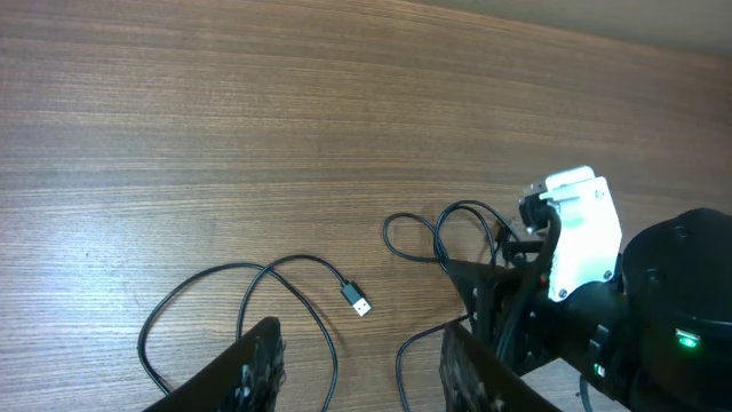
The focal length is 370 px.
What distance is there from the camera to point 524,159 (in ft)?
1.39

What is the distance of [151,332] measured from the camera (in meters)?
0.29

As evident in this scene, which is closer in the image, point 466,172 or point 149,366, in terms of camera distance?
point 149,366

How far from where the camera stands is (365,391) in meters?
0.32

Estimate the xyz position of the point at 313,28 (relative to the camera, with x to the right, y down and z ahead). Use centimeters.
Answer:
(-5.8, -19.6, 40.5)

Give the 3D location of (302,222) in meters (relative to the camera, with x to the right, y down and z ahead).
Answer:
(-0.059, 0.014, 0.343)

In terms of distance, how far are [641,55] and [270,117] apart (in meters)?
0.53

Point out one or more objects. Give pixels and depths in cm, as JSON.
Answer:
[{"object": "pale strip", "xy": [652, 21], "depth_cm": 50.8}]

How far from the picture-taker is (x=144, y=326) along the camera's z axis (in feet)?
0.95

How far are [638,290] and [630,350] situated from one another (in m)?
0.07

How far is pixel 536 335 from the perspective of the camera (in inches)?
9.41

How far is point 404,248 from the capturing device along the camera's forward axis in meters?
0.36

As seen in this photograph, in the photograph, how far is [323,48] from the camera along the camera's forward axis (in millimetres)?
400

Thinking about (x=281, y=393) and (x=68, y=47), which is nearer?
(x=281, y=393)

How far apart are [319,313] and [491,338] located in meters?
0.14

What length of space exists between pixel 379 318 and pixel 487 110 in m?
0.27

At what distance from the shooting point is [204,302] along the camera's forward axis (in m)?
0.31

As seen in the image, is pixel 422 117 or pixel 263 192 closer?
pixel 263 192
